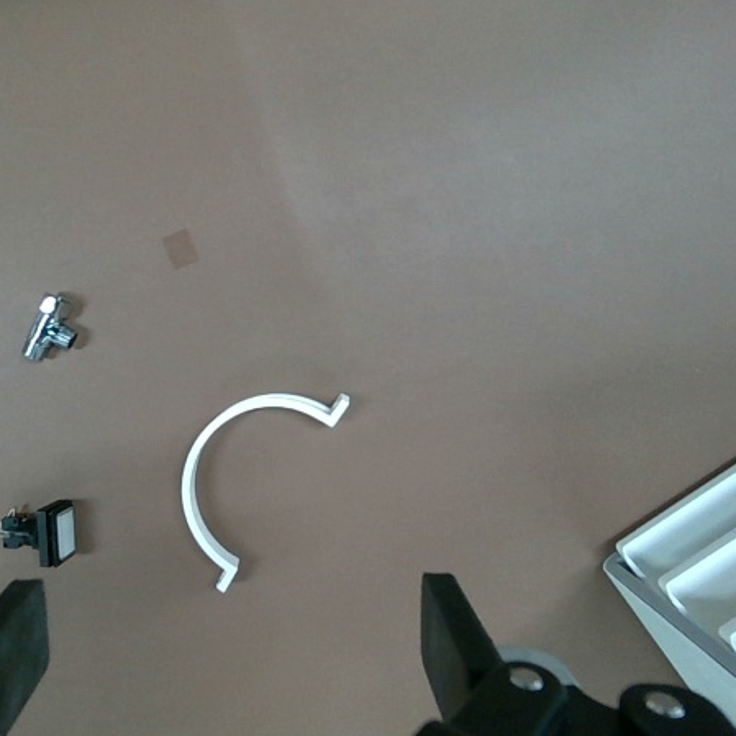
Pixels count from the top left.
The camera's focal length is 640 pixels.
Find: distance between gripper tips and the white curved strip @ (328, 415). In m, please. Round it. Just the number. 0.37
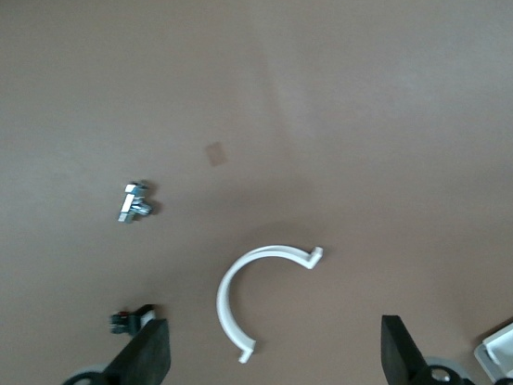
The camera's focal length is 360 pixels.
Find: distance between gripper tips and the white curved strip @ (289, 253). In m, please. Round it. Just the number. 0.32
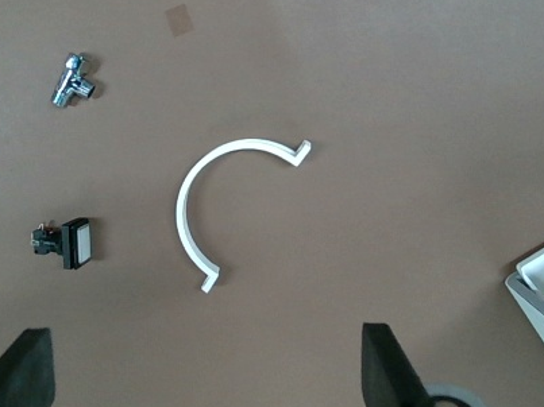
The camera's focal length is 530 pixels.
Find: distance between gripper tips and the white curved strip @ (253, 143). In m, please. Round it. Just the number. 0.40
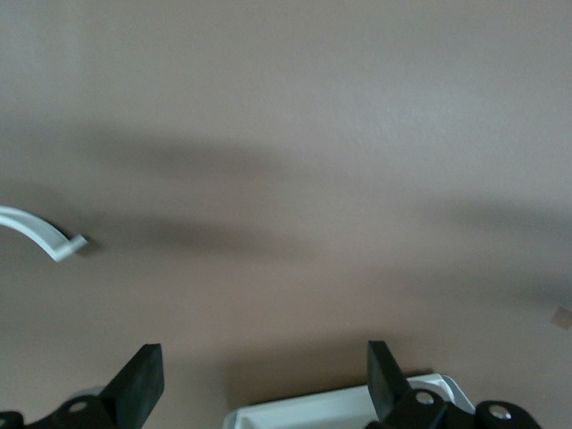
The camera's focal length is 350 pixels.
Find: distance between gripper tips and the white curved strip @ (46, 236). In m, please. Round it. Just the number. 0.30
